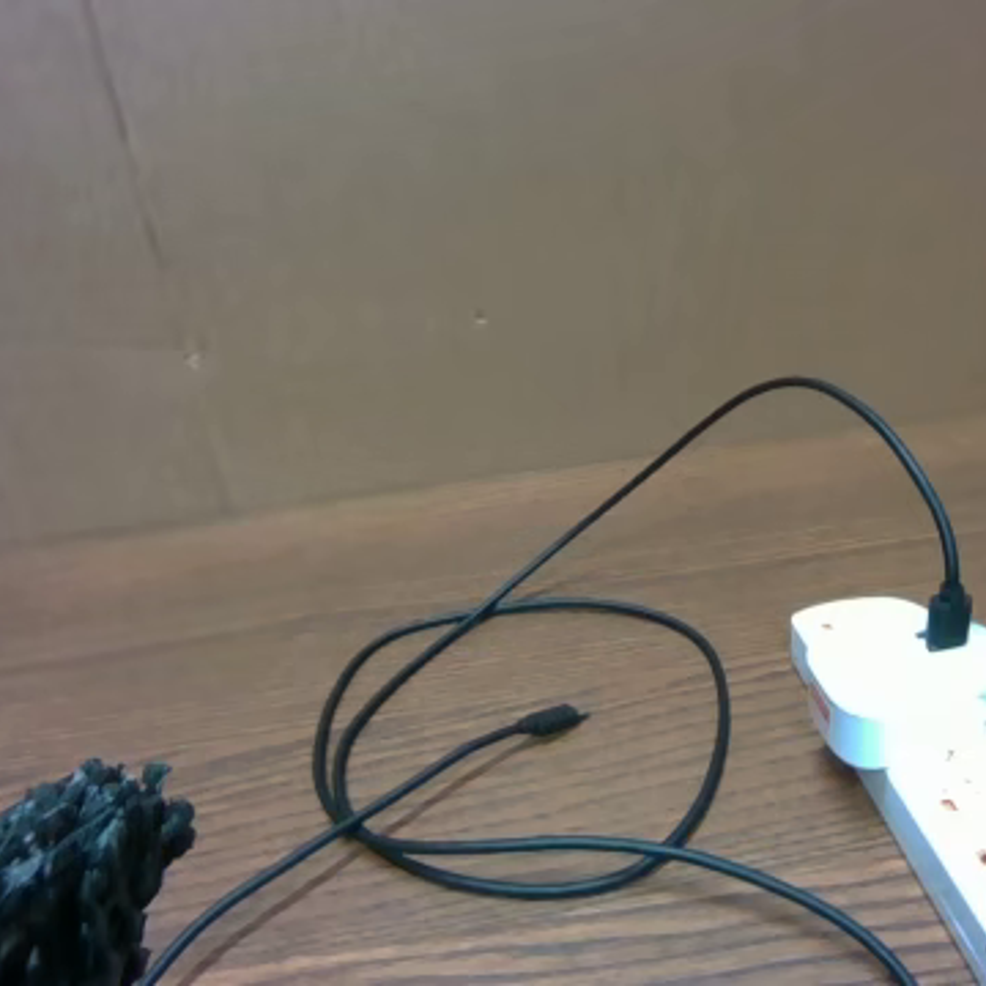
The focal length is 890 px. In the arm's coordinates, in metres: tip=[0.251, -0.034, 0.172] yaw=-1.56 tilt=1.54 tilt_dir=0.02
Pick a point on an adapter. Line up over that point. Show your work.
Adapter: at (888, 680)
Going straight down, the gripper lands: below the image
Error right in the image ≈ 0.088 m
Error up in the image ≈ 0.179 m
Image right, in the arm's axes = (cos(yaw), sin(yaw)) = (cos(-1.56), sin(-1.56)) = (0.011, -1.000)
Image up, in the arm's axes = (-sin(yaw), cos(yaw)) = (1.000, 0.011)
Move = error right × image right + error up × image up = 0.088 × (0.011, -1.000) + 0.179 × (1.000, 0.011) = (0.180, -0.086) m
Goal = tip + move = (0.251, -0.034) + (0.180, -0.086) = (0.431, -0.120) m
Distance to move = √(0.180² + (-0.086)²) = 0.199 m
Already lined up (within 0.02 m)? 0.199 ≥ 0.02, so no
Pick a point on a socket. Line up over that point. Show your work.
Socket: at (927, 738)
Going straight down, the gripper lands: below the image
Error right in the image ≈ 0.099 m
Error up in the image ≈ 0.168 m
Image right, in the arm's axes = (cos(yaw), sin(yaw)) = (cos(-1.56), sin(-1.56)) = (0.011, -1.000)
Image up, in the arm's axes = (-sin(yaw), cos(yaw)) = (1.000, 0.011)
Move = error right × image right + error up × image up = 0.099 × (0.011, -1.000) + 0.168 × (1.000, 0.011) = (0.169, -0.097) m
Goal = tip + move = (0.251, -0.034) + (0.169, -0.097) = (0.420, -0.131) m
Distance to move = √(0.169² + (-0.097)²) = 0.195 m
Already lined up (within 0.02 m)? 0.195 ≥ 0.02, so no
